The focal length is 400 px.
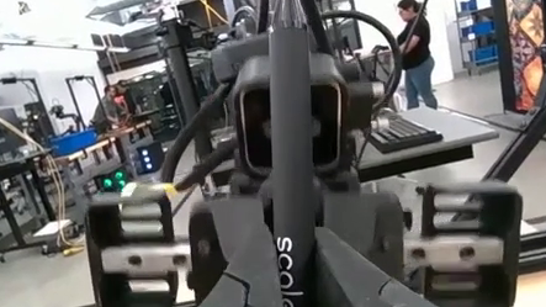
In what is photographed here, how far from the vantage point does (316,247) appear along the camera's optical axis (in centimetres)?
9.2

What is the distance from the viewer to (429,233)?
0.582 feet

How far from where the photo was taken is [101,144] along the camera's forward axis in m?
4.92

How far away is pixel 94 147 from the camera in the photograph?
15.808 ft

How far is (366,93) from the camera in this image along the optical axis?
185 millimetres

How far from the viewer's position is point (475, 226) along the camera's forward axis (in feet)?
0.57

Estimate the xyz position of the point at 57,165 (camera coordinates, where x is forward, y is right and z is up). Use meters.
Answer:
(4.369, -2.405, -0.139)

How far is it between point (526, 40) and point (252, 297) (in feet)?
14.49

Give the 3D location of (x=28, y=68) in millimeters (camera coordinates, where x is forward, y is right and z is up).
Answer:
(4983, -3083, 1072)

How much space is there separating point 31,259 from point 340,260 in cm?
451.9

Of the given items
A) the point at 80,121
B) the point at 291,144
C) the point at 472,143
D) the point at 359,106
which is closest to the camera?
the point at 291,144

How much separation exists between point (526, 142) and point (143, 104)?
214.01 inches

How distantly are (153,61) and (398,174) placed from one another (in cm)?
507.2

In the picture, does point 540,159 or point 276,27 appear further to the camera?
point 540,159

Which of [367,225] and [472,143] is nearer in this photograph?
[367,225]

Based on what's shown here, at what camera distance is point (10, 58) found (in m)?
4.88

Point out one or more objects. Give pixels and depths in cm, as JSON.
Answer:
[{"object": "black pen", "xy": [290, 131], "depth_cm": 10.0}]

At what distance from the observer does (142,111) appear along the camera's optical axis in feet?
17.99
